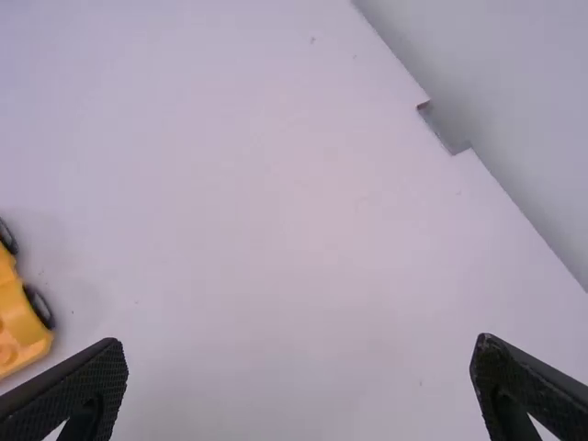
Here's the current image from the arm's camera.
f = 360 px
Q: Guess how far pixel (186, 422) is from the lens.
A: 7.8 inches
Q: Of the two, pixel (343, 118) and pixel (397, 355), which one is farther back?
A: pixel (343, 118)
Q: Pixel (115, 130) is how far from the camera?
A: 10.2 inches
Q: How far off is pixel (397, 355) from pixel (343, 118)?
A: 8.2 inches
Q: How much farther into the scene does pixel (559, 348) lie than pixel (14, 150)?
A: 2.7 inches
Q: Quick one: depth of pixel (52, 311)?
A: 7.9 inches
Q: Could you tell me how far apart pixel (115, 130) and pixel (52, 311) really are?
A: 5.2 inches
